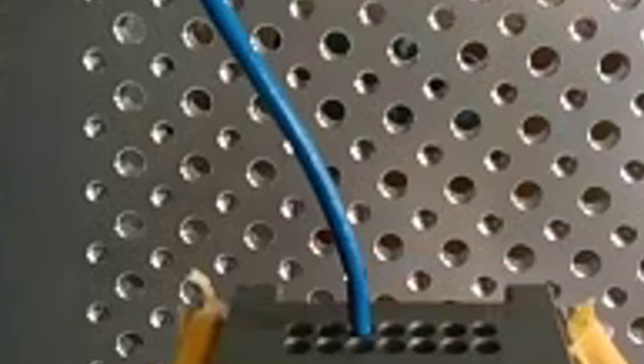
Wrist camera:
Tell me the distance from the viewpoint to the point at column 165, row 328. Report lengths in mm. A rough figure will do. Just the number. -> 320
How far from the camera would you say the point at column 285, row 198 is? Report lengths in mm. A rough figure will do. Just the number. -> 304
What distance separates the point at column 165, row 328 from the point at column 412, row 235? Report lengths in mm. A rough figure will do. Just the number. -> 84
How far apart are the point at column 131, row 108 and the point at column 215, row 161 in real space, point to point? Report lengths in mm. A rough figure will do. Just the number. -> 29
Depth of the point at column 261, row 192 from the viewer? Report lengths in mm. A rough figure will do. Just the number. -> 304
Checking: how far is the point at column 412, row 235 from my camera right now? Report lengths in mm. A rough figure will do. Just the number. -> 304
